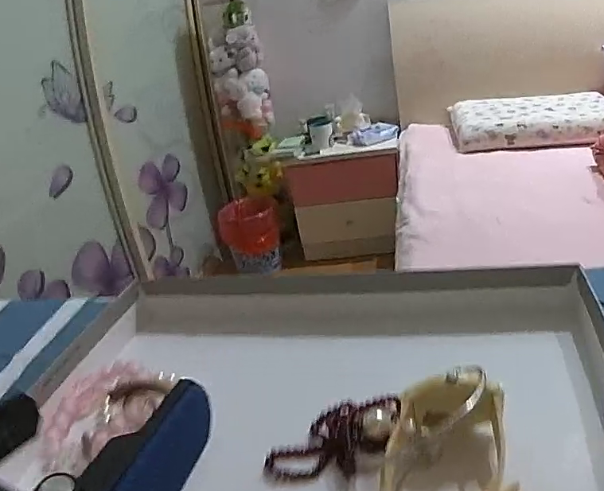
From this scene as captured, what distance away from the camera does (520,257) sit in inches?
37.75

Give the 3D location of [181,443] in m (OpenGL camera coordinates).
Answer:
(-0.028, -0.043, -0.100)

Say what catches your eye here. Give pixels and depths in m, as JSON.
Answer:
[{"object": "cream-yellow watch", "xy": [446, 489], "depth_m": 0.191}]

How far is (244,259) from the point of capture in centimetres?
203.8

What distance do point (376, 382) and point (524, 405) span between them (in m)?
0.085

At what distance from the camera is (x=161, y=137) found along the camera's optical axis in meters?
1.872

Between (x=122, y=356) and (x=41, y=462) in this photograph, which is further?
(x=122, y=356)

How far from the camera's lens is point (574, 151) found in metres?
1.454

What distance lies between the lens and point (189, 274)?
201.6 centimetres

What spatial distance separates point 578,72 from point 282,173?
4.437 ft

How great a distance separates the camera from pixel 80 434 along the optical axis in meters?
0.270

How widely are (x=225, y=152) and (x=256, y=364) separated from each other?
2048 millimetres

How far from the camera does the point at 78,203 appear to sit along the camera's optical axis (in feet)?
4.625

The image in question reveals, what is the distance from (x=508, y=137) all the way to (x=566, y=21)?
2.313ft

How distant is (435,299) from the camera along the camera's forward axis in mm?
306

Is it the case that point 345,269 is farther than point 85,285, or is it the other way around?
point 345,269

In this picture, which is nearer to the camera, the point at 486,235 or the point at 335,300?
the point at 335,300

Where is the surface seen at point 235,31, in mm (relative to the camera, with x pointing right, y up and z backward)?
(-314, 885, -1923)
